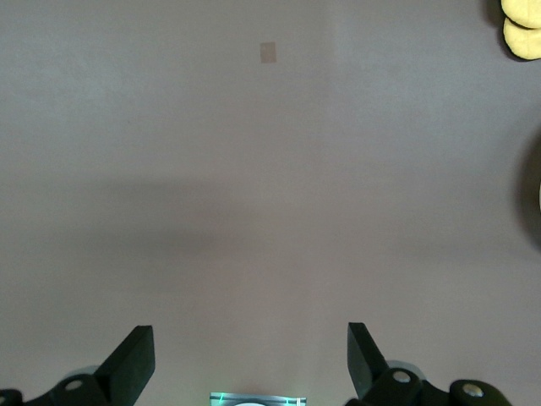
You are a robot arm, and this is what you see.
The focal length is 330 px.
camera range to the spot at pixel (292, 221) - 0.56 meters
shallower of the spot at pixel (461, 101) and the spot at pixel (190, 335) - the spot at pixel (461, 101)
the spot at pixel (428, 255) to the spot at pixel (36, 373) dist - 0.79 meters
